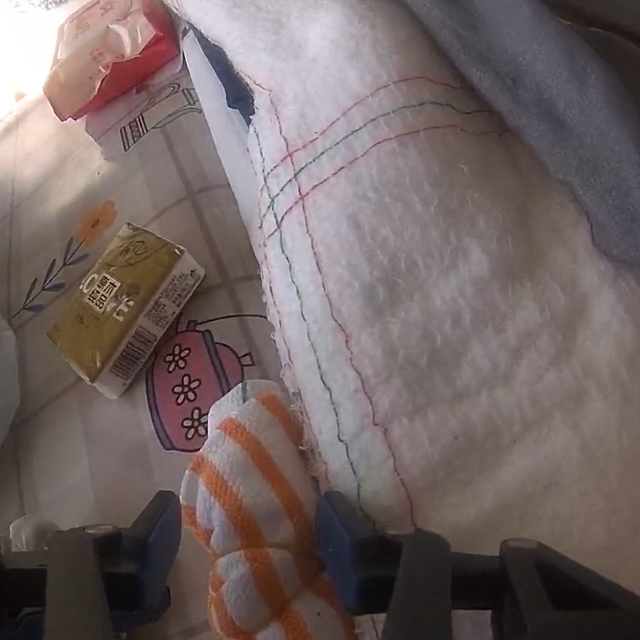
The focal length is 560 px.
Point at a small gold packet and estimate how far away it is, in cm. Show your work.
Pixel: (131, 296)
Endpoints: (77, 372), (169, 242)
Span in the image = √((169 - 77)² + (372 - 242)²) = 159 px
True span ≈ 7.2 cm
Depth = focal length × true span / span in the image = 560 × 7.2 / 159 = 25.4 cm
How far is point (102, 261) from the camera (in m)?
0.27
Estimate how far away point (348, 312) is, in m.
0.17
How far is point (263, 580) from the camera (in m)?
0.15
